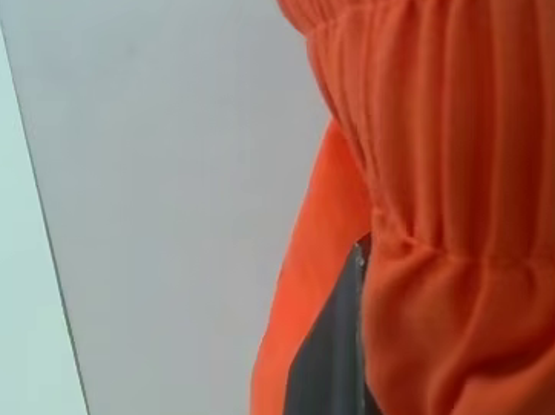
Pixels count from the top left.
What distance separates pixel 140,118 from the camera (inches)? 11.8 in
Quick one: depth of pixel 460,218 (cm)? 6.3 cm
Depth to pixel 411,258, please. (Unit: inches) 2.6 in
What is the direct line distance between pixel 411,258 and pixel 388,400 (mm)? 16 mm
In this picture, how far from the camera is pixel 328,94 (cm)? 7.8 cm
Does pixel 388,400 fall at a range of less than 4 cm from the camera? No
